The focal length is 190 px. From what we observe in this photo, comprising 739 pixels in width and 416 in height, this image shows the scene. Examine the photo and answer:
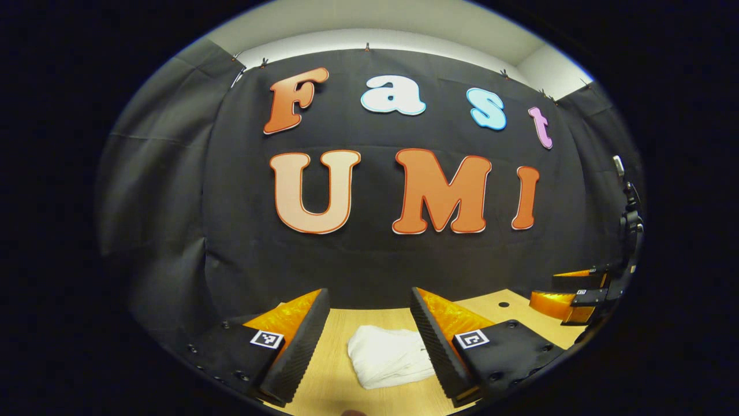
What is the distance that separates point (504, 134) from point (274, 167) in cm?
92.3

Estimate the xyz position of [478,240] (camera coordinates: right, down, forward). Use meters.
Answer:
(0.419, 0.127, 0.607)

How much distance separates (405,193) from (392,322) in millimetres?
554

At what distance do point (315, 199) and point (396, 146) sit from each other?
335 millimetres

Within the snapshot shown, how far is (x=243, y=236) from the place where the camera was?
618 millimetres

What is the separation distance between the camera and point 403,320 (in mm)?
602

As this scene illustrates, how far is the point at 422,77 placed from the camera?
53.8 cm

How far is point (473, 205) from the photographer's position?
583mm

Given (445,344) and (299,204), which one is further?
(299,204)

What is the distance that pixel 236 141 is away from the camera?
0.568m

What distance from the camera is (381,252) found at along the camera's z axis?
2.023 feet

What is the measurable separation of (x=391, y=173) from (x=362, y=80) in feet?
1.462

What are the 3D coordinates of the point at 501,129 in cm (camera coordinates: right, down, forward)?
(55.5, -38.8, 55.3)

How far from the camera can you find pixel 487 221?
59.6cm

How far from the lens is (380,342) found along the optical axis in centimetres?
43.2

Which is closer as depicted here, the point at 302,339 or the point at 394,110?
the point at 302,339

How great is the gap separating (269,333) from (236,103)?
969mm

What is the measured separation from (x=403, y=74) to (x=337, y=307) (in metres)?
1.116

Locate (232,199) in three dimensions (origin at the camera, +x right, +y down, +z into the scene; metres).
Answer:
(-0.543, -0.055, 0.594)

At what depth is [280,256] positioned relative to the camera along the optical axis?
63.2 centimetres
